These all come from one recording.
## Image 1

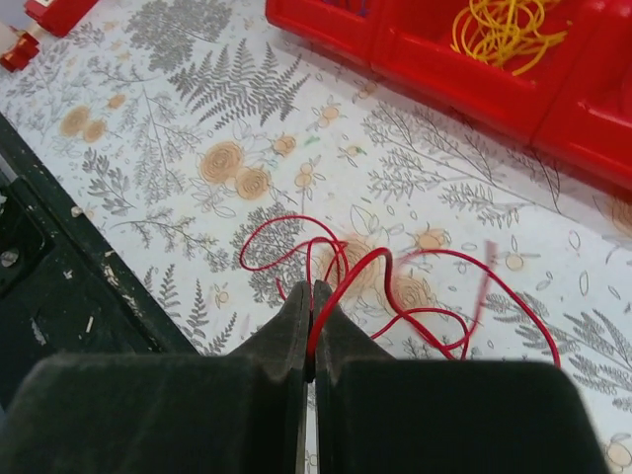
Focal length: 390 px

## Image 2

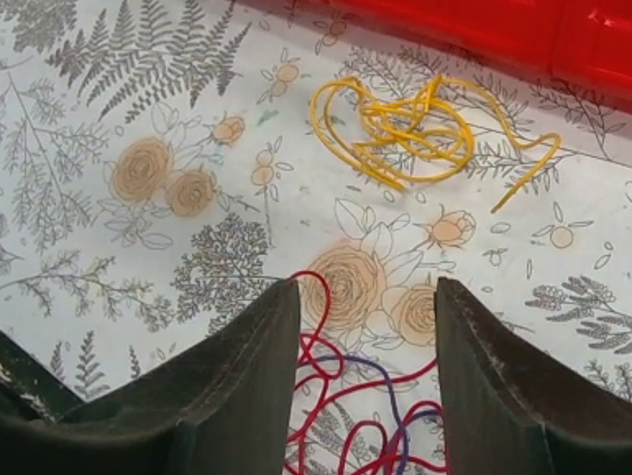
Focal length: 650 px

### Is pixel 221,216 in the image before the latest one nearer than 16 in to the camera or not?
Yes.

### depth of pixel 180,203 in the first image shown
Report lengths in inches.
12.6 in, roughly.

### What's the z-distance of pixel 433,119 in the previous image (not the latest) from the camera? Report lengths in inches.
Roughly 10.6 in.

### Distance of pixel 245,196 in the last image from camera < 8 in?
No.

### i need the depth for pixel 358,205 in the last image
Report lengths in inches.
It's 11.9 in away.

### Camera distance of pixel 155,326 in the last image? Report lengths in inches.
Its depth is about 12.9 in.

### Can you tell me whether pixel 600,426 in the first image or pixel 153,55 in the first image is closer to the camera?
The closer one is pixel 600,426 in the first image.

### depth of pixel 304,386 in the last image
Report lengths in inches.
Looks like 11.1 in.

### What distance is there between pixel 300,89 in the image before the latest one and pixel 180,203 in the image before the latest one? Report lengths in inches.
Somewhere around 5.4 in.

